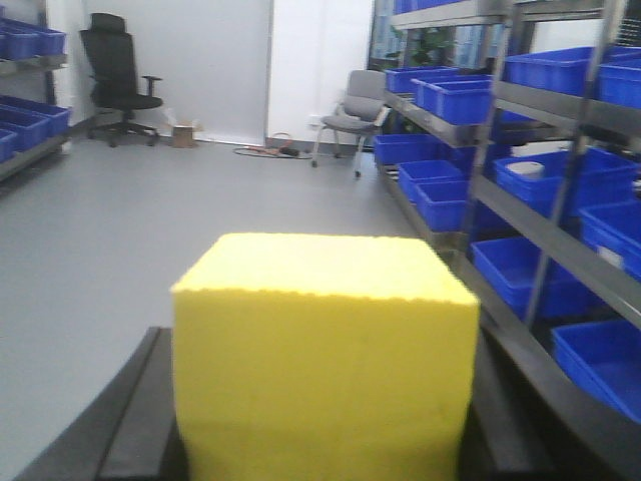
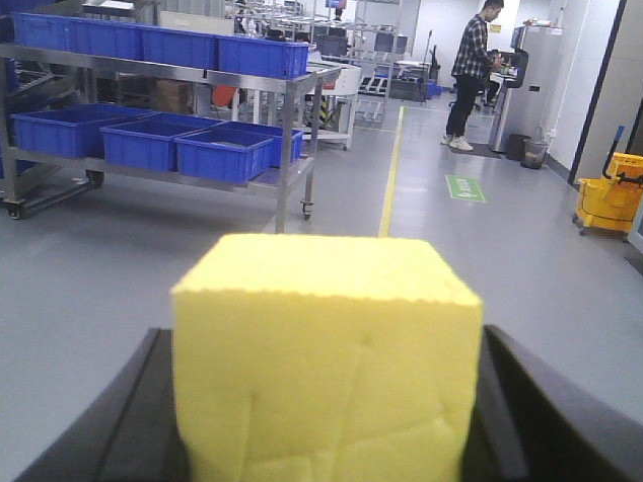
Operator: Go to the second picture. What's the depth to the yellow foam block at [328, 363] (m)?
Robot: 0.077
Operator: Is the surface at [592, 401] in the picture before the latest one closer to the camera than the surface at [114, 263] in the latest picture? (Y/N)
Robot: Y
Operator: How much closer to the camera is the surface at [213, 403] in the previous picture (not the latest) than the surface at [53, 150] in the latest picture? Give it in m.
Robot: 2.330
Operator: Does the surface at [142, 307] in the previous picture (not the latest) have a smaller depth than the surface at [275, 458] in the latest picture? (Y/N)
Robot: N
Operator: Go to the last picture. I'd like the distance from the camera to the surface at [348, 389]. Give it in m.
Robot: 0.079
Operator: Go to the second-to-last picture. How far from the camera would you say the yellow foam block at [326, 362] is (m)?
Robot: 0.076
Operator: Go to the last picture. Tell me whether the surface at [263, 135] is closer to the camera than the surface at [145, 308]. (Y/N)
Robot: N
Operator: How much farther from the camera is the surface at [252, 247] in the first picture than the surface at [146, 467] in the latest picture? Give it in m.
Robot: 0.021
